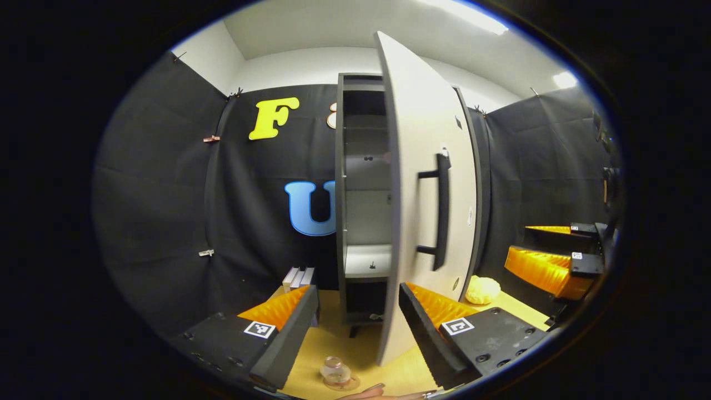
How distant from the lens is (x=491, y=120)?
0.87 m

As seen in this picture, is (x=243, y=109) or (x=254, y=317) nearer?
(x=254, y=317)

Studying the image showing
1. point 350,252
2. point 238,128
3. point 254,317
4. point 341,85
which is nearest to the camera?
point 254,317

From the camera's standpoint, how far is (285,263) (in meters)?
0.84

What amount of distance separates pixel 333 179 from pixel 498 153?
1.09 metres

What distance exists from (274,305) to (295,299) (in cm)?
1.9

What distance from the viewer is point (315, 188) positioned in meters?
0.86

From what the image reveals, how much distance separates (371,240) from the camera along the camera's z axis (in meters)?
0.72

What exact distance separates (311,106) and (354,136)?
0.44 meters

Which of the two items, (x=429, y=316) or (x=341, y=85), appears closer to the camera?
(x=429, y=316)

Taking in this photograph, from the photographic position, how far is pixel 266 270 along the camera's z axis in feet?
2.73

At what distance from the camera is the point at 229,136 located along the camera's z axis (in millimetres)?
788

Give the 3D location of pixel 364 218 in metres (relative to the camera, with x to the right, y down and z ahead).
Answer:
(0.040, 0.074, 0.715)

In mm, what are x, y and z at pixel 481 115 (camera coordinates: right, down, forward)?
(926, -714, 892)

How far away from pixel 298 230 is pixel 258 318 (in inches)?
31.42

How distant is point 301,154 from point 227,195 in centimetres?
49.5

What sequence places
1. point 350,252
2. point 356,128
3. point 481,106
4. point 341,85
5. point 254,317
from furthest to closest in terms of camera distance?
point 481,106, point 356,128, point 350,252, point 341,85, point 254,317

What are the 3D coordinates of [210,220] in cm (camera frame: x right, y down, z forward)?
(-82.9, 12.3, 77.2)

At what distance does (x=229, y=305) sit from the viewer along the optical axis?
30.87 inches

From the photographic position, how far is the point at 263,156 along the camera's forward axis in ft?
2.71

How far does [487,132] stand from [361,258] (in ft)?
4.12

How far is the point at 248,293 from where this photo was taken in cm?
82.1
